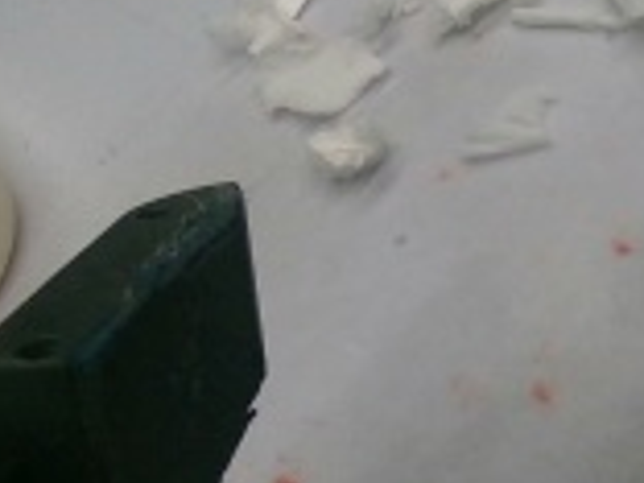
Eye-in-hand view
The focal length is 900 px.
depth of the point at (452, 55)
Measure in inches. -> 7.6 inches
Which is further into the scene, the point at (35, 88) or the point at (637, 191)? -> the point at (35, 88)
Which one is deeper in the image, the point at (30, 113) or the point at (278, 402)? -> the point at (30, 113)
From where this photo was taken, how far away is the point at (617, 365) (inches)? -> 5.3 inches
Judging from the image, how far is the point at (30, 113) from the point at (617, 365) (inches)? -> 7.0 inches
